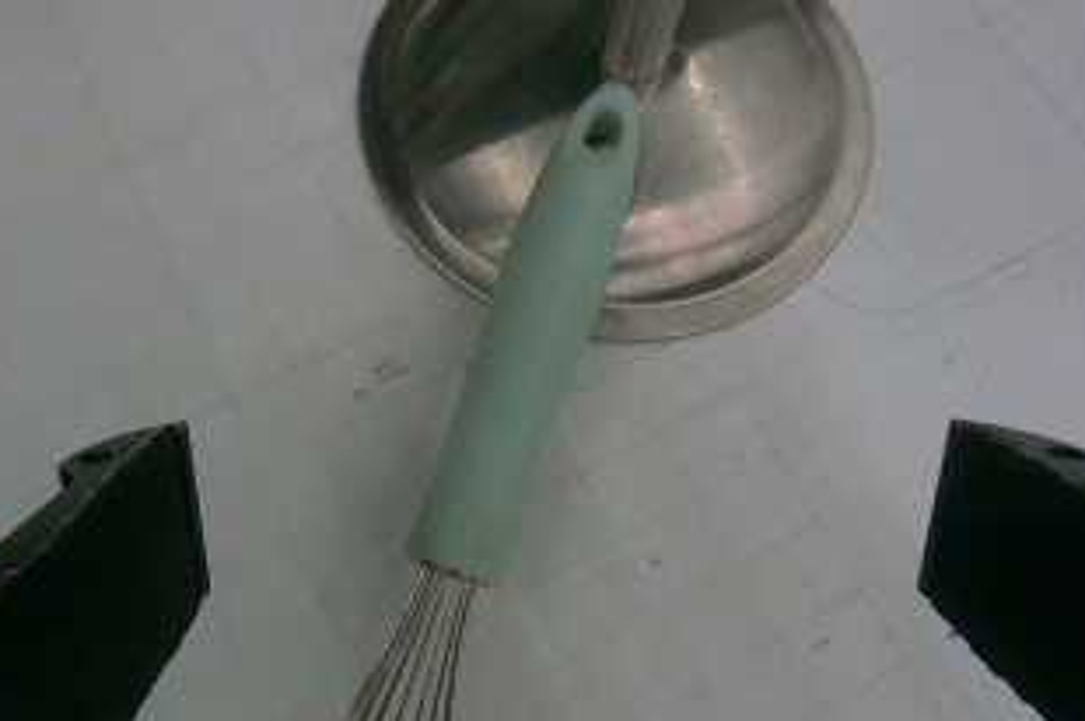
is the pale green handle over 1.1 cm wide -> yes
